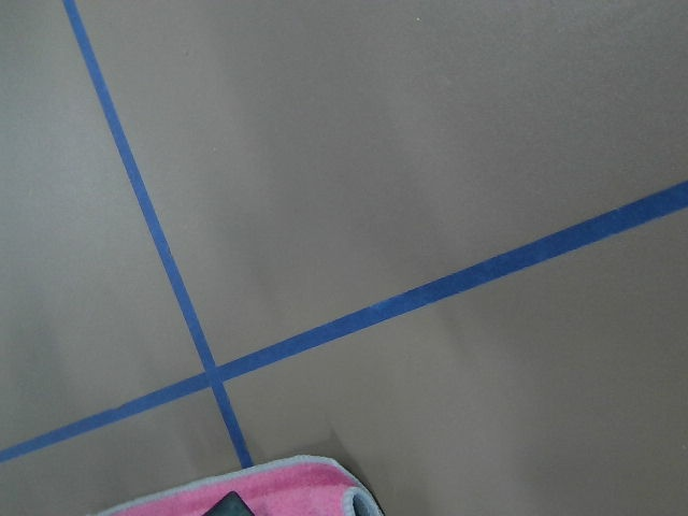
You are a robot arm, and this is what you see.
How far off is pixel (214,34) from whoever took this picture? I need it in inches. I'd estimate 11.5 inches.
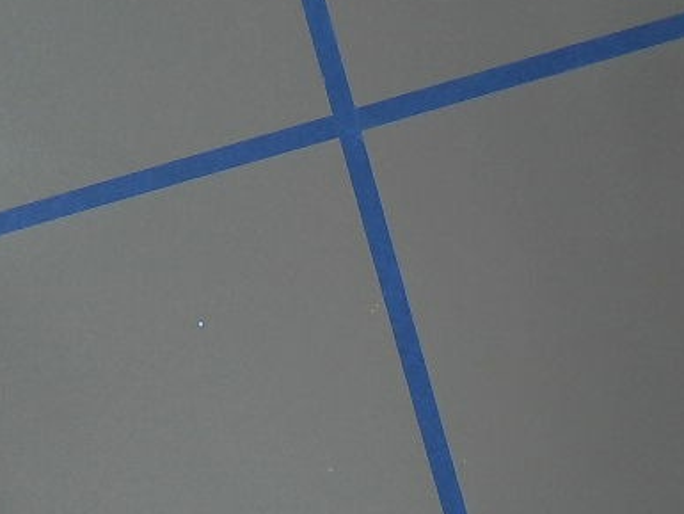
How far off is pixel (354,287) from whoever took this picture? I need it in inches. I'd estimate 14.4 inches.
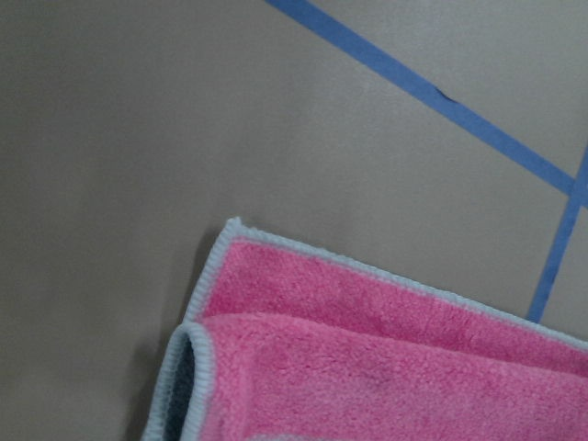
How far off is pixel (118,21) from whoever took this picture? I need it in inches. I'd estimate 6.2 inches.
